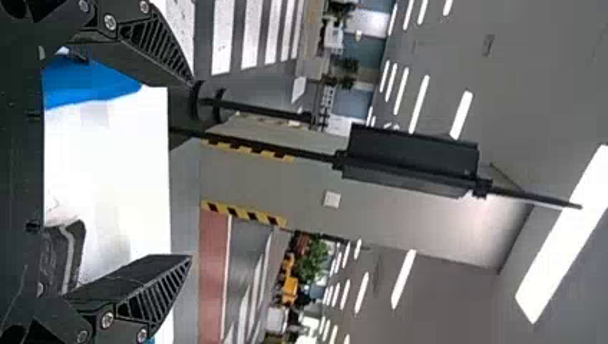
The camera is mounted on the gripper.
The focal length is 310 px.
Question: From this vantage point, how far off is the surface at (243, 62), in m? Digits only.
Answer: 3.140

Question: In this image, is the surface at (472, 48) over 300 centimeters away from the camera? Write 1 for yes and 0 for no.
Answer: 1

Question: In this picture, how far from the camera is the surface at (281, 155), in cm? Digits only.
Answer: 252.4

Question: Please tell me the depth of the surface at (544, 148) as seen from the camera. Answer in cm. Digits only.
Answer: 238.1

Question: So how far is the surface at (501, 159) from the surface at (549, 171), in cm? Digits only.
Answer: 69.4

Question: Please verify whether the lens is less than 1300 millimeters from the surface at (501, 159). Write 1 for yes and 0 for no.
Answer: 0

